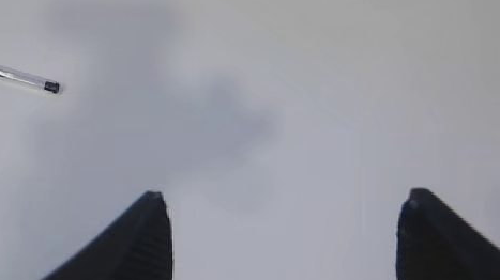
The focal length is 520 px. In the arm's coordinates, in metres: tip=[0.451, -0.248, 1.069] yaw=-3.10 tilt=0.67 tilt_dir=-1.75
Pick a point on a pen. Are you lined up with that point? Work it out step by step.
Pen: at (1, 73)
Where the gripper would land if it went straight down: (210, 214)
Error right in the image ≈ -0.154 m
Error up in the image ≈ 0.104 m
Image right, in the arm's axes = (cos(yaw), sin(yaw)) = (cos(-3.10), sin(-3.10)) = (-0.999, -0.042)
Image up, in the arm's axes = (-sin(yaw), cos(yaw)) = (0.042, -0.999)
Move = error right × image right + error up × image up = -0.154 × (-0.999, -0.042) + 0.104 × (0.042, -0.999) = (0.158, -0.097) m
Goal = tip + move = (0.451, -0.248) + (0.158, -0.097) = (0.609, -0.345) m
Length of the move = √(0.158² + (-0.097)²) = 0.185 m
Lined up (within 0.02 m)? 0.185 ≥ 0.02, so no
